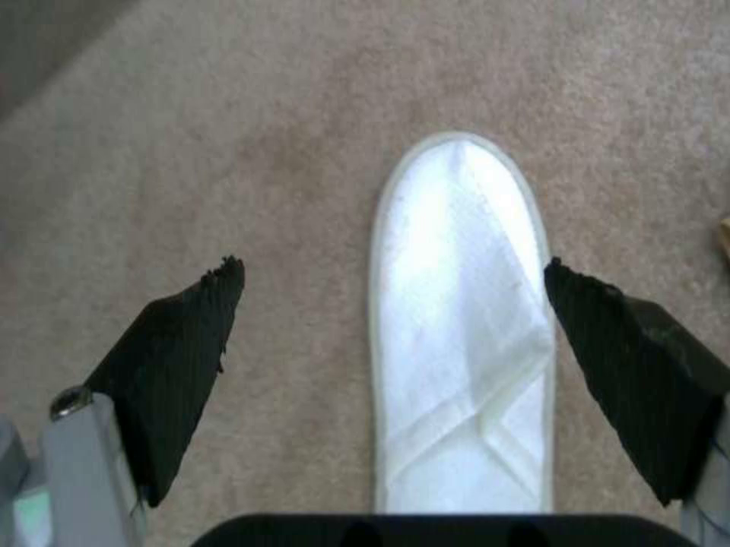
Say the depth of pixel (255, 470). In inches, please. 8.7 in
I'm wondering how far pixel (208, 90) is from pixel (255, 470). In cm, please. 22.7 cm
